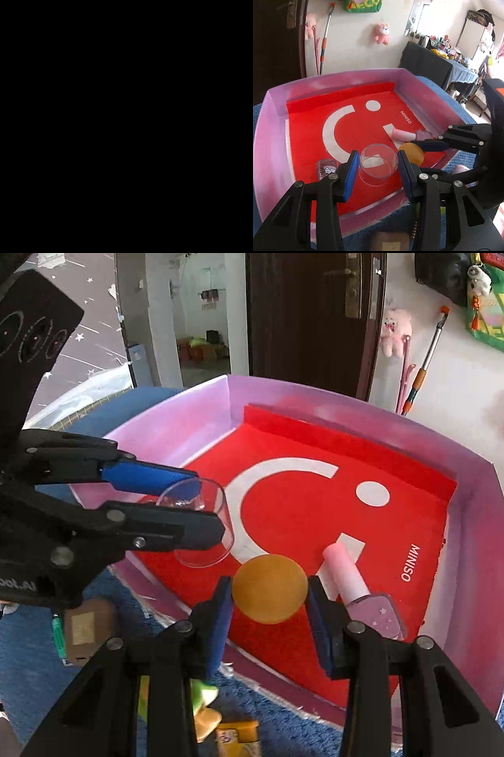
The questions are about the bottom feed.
Compute the norm of the vector from the pink bottle @ x=357, y=590 to the orange ball @ x=270, y=588.
(A) 5.7 cm (B) 9.1 cm
(A) 5.7 cm

Compute the norm of the vector from the point at x=420, y=488 to the brown square case @ x=83, y=625.
(A) 30.9 cm (B) 16.5 cm (C) 57.6 cm (D) 107.6 cm
(A) 30.9 cm

Compute the norm of the vector from the point at x=387, y=382 to the point at x=451, y=628.
(A) 232.2 cm (B) 160.1 cm (C) 76.1 cm (D) 110.4 cm
(D) 110.4 cm

Compute the norm of the vector from the point at x=315, y=710 to the point at x=133, y=598.
(A) 14.0 cm (B) 24.0 cm (C) 4.8 cm (D) 8.2 cm
(A) 14.0 cm

